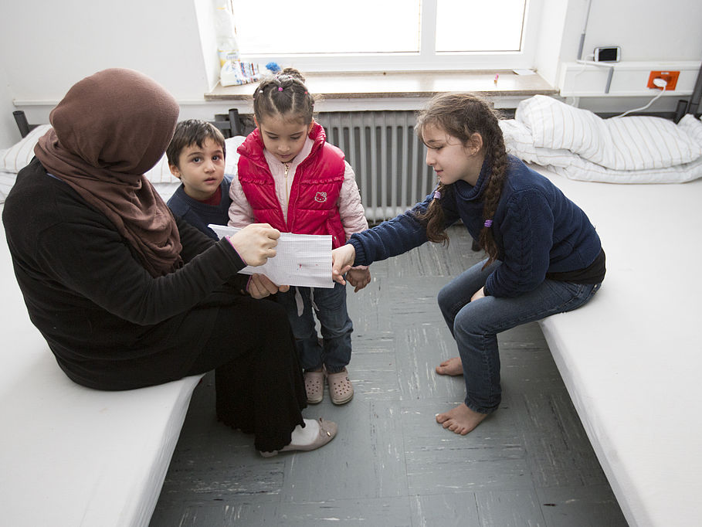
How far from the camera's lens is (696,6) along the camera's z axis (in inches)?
91.9

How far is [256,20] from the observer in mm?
2659

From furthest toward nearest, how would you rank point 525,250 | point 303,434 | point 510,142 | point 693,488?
point 510,142, point 303,434, point 525,250, point 693,488

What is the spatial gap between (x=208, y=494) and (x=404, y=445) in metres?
0.60

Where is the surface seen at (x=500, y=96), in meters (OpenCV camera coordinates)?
(0.73, -0.82, 2.51)

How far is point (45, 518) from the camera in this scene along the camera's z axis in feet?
3.17

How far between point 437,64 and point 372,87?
18.9 inches

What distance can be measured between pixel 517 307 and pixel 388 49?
5.96 ft

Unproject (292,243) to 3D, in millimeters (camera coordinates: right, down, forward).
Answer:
(-153, -53, 1324)

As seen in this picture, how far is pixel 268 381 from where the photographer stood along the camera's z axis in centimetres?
140

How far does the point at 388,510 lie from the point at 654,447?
0.70 metres

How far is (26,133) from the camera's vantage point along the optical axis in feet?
8.38

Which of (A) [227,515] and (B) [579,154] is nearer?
(A) [227,515]

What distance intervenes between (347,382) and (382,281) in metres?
0.70

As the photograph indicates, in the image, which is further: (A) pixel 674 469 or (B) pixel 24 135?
(B) pixel 24 135

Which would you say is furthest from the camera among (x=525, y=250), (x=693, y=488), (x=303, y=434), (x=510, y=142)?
(x=510, y=142)

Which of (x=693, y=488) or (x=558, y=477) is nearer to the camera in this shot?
(x=693, y=488)

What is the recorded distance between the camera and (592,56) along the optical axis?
7.93 feet

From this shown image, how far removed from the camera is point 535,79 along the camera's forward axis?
2.60 metres

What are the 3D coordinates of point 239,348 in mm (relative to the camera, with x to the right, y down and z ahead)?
(-297, 226, 1359)

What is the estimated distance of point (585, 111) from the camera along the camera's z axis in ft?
7.83

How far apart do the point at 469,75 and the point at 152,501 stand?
2.46 m

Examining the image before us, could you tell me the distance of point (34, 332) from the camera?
1492mm
